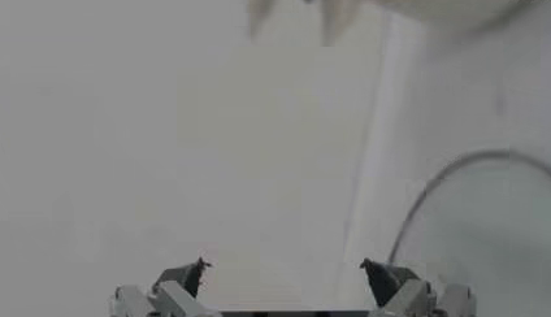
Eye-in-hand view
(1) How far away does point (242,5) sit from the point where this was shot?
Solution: Approximately 23.7 inches.
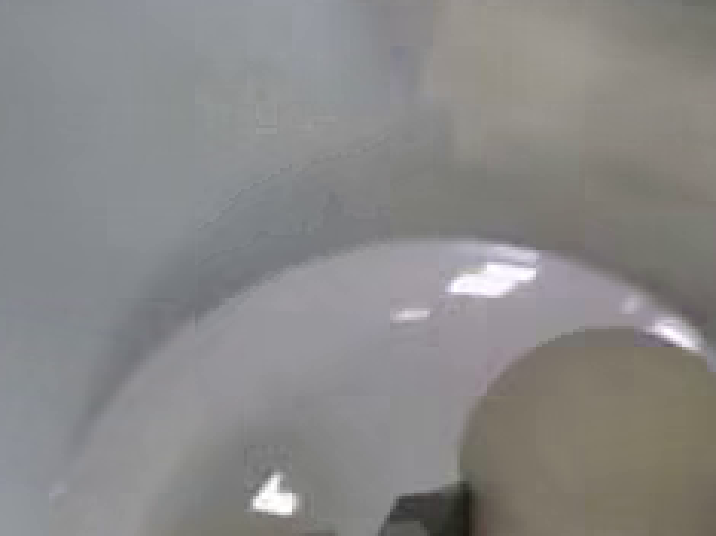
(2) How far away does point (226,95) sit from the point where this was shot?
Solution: Approximately 17.4 inches.
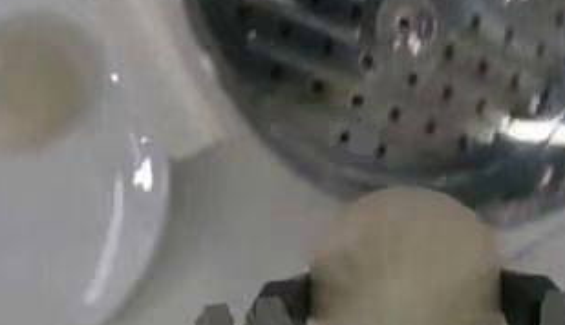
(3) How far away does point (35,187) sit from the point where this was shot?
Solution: Approximately 18.8 inches.
